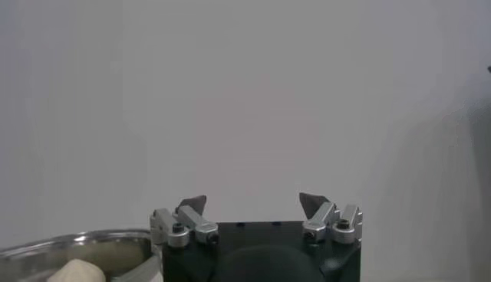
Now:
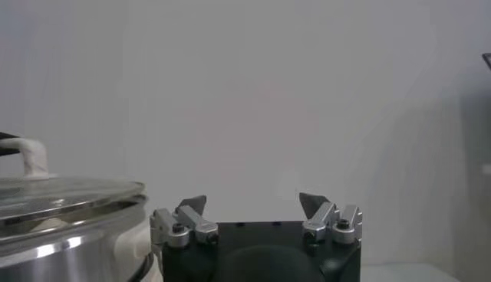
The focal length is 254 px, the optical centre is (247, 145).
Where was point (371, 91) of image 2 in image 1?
[378, 108]
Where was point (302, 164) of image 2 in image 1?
[312, 183]
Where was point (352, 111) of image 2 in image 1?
[359, 128]
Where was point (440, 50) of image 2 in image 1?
[446, 64]
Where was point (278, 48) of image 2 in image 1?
[283, 69]
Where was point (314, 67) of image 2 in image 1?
[319, 86]
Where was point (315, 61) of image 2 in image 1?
[321, 81]
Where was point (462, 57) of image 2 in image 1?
[468, 69]
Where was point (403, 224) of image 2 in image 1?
[416, 240]
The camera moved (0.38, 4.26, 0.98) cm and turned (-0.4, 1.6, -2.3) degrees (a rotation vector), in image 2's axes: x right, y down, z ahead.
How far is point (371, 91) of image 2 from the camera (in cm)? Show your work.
In image 1: (378, 108)
Lens distortion: small
Corrected for the turn = (378, 108) rotated by (0.4, -1.6, 2.3) degrees = (371, 112)
Disparity in y = 112 - 91 = 21 px
Pixels from centre = 112 - 145 = -33 px
Depth = (focal length * move down - pixels from centre * move ahead) / disparity = (254 * 4.26 - (-33) * 0.98) / 21 = (1082.04 - (-32.34)) / 21 = 1114.38 / 21 = 53.1 cm
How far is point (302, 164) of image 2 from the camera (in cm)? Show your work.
In image 1: (312, 183)
Lens distortion: small
Corrected for the turn = (312, 183) rotated by (0.4, -1.6, 2.3) degrees = (303, 183)
Disparity in y = 183 - 164 = 19 px
Pixels from centre = 183 - 145 = 38 px
Depth = (focal length * move down - pixels from centre * move ahead) / disparity = (254 * 4.26 - 38 * 0.98) / 19 = (1082.04 - 37.24) / 19 = 1044.8 / 19 = 55.0 cm
